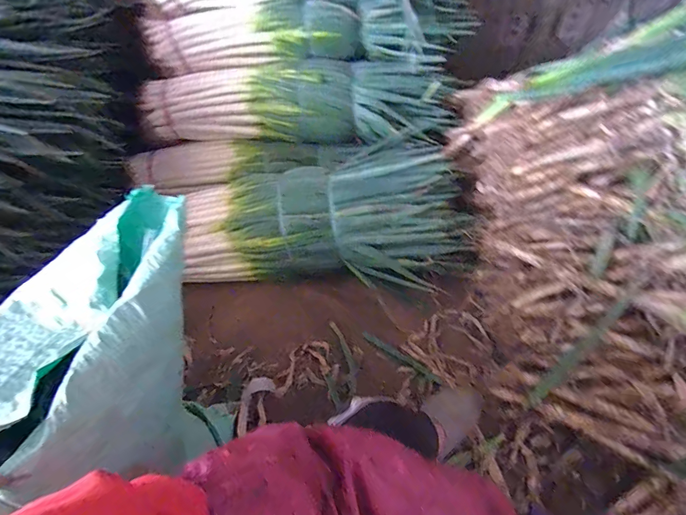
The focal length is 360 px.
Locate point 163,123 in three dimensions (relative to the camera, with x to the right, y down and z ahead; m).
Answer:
(-0.570, -0.426, 1.138)

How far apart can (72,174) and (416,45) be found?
956 millimetres

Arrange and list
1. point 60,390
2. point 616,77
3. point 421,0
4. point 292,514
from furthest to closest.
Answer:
1. point 421,0
2. point 616,77
3. point 60,390
4. point 292,514

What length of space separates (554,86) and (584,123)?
0.144m

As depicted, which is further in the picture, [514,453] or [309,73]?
[309,73]

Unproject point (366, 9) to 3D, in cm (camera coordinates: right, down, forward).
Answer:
(7.1, -74.0, 106.9)

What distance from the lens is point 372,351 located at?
0.850 m

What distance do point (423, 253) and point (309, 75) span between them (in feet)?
2.068

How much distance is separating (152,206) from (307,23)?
0.903 meters

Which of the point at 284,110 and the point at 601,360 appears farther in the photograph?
the point at 284,110

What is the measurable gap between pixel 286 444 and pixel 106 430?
21.0cm

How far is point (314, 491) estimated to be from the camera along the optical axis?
0.249 m

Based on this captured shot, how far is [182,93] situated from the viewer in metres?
1.108

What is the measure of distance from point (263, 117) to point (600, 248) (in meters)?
0.967

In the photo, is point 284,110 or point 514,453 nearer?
point 514,453

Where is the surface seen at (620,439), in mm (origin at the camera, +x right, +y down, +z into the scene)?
(505, 330, 650)

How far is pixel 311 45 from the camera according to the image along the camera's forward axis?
1.093 m

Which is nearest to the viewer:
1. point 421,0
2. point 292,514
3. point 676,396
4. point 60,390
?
point 292,514

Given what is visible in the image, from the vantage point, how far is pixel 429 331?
0.905m

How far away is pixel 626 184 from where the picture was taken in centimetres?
83.7

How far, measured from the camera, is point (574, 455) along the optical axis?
70.0 centimetres

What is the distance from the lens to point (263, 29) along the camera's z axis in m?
1.098

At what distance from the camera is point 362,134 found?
111.8 centimetres
